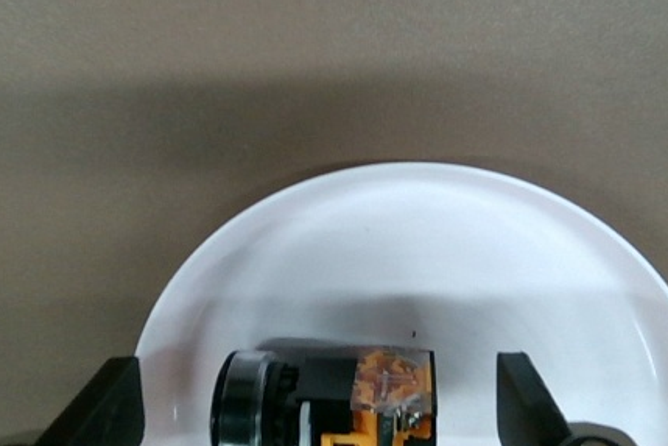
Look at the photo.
How far forward along the approach axis does the plate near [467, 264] sit relative to the gripper's fingertips? Measure in cm. A rough figure will do.
3cm.

Relative to my gripper, is the plate on the left or the right?
a: left
b: right
b

In the camera on the hand, the plate is how much up or down from the gripper center line? Measure in cm. A rough figure will do.
2cm up.

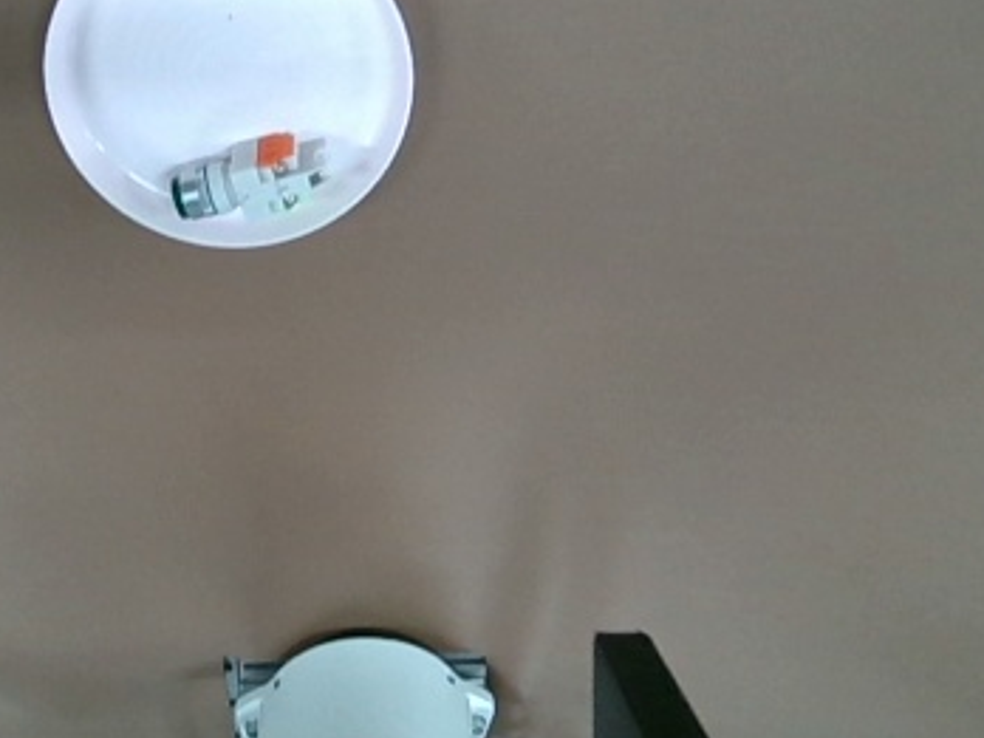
How far forward along the approach axis does the plate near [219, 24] sit relative to the gripper's fingertips?
a: 40cm
b: 91cm
c: 61cm
a

Relative to my gripper, is the plate on the left or the right?
a: left
b: right
a

In the camera on the hand, the plate is how much up or down from the gripper center line?
a: 13cm down
b: 13cm up
b

